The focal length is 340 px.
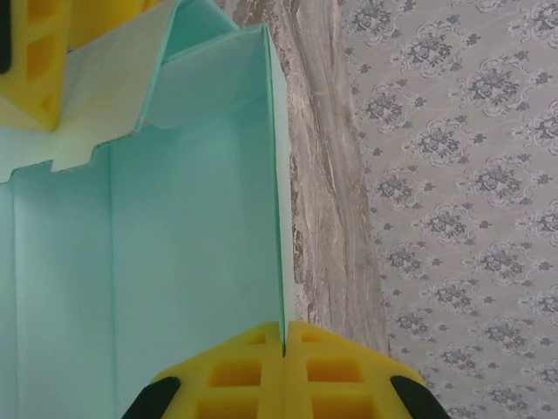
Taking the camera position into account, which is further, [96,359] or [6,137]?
[96,359]

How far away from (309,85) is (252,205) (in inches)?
10.42

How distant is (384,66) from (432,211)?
0.210 m

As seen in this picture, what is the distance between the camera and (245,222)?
0.129 meters

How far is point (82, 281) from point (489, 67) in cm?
45.9

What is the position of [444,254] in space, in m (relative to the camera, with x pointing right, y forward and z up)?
(0.240, 0.495, -0.065)

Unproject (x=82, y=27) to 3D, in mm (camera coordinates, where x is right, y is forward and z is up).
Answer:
(-68, 116, 63)

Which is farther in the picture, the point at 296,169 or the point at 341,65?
the point at 341,65

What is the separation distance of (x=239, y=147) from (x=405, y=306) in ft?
1.685

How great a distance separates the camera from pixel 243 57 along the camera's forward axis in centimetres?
10.1

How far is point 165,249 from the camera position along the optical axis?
0.144 metres

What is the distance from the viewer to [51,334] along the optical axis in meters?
0.133

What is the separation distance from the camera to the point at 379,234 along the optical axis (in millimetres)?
533

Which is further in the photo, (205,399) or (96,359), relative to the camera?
(96,359)

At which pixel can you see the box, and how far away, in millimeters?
(191, 236), 139 millimeters

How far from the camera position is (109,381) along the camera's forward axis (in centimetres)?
15.1

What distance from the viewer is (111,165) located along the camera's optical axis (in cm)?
15.1

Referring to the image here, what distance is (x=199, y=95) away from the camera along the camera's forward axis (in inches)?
4.65
